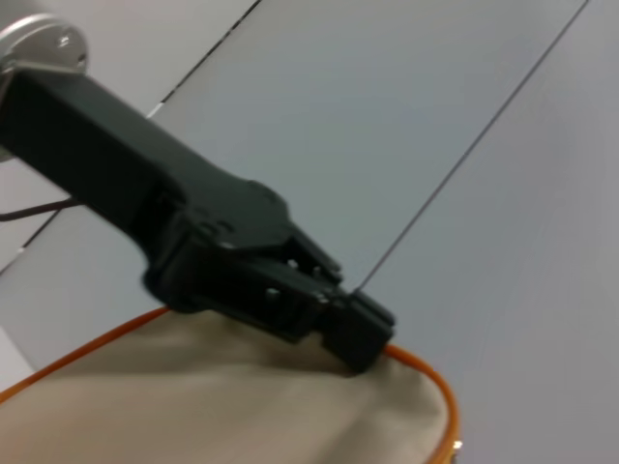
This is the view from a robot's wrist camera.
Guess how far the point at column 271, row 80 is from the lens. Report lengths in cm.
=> 72.8
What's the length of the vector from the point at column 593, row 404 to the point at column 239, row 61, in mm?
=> 566
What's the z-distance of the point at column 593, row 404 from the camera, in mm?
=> 449
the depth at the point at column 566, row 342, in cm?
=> 47.4
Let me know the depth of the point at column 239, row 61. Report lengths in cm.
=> 76.3
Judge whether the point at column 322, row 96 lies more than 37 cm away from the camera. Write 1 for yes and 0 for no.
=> 1
